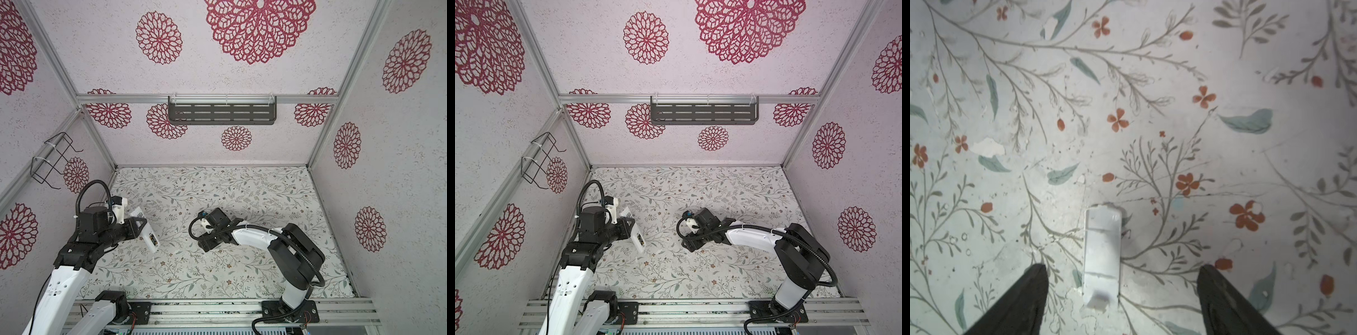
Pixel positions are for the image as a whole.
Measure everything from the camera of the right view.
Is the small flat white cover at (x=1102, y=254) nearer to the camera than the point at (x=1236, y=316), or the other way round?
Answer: point at (x=1236, y=316)
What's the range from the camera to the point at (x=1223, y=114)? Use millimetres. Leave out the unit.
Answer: 122
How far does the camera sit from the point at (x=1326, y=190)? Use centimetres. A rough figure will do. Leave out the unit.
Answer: 11
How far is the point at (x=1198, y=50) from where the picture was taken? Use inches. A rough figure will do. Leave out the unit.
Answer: 5
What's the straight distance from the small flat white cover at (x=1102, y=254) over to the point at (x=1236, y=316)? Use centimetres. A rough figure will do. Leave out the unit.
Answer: 8
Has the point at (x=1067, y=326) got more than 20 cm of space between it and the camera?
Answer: no
